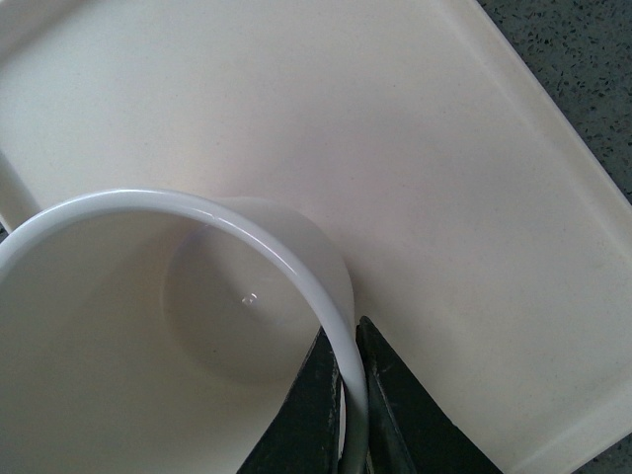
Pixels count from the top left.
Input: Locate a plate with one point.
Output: (415, 148)
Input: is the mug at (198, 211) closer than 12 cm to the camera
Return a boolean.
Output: true
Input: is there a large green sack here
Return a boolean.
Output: false
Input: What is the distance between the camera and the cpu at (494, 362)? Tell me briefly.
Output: I don't see any cpu in this image.
